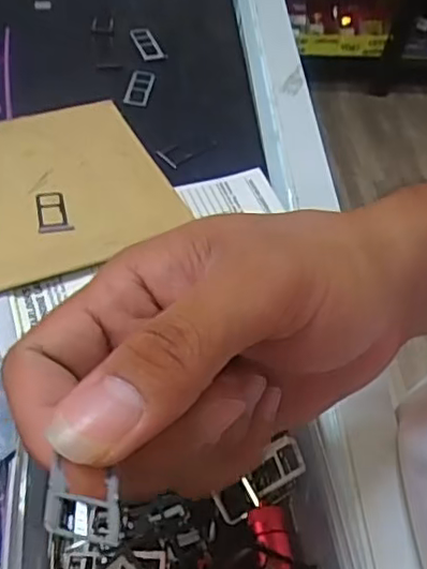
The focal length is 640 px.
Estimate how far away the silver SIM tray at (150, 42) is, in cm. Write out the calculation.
Endpoints: (136, 28), (156, 60)
True size ~ 3.1 cm
Size in pixels = sqrt((156 - 136)**2 + (60 - 28)**2) = 38 px
Depth = focal length * true size / size in pixels = 640 * 3.1 / 38 = 52.2 cm
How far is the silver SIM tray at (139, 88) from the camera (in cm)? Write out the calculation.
Endpoints: (145, 71), (134, 106)
True size ~ 2.7 cm
Size in pixels = sqrt((145 - 134)**2 + (106 - 71)**2) = 37 px
Depth = focal length * true size / size in pixels = 640 * 2.7 / 37 = 46.7 cm
